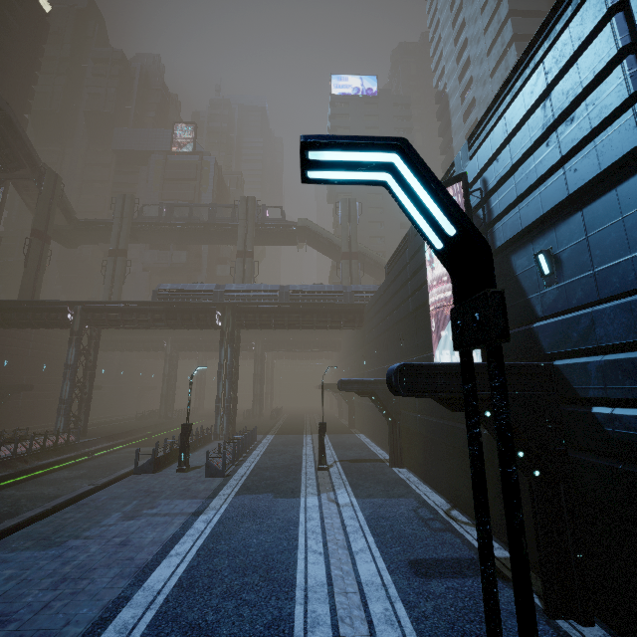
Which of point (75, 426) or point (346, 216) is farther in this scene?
point (346, 216)

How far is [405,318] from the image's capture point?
18000mm

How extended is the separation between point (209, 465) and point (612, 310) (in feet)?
55.5

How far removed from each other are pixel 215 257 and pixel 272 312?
35.6 metres

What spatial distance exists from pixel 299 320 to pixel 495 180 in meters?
22.2

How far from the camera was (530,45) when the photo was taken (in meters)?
8.44

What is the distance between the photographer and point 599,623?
6.09 meters

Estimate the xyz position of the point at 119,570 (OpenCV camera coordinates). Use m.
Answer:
(-4.93, 6.26, 7.90)

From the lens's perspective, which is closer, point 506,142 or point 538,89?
point 538,89

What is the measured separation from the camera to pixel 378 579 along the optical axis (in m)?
7.50

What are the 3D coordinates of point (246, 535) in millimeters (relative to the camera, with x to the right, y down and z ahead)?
(-2207, 6652, 9742)

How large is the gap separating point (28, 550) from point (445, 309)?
1506 cm

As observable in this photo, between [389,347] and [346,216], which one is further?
[346,216]

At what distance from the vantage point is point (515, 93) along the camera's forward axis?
29.4 feet

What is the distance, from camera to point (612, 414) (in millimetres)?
5711

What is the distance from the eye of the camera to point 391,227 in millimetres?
59969

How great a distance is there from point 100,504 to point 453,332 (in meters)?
15.9

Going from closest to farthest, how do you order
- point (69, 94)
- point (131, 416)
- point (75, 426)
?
point (75, 426) → point (131, 416) → point (69, 94)

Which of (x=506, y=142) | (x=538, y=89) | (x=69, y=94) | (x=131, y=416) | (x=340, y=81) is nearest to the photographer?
(x=538, y=89)

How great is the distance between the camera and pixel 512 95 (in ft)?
29.9

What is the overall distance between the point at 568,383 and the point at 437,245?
274 inches

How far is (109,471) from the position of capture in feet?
71.5

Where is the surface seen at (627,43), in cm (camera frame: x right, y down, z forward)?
(536, -478, 553)
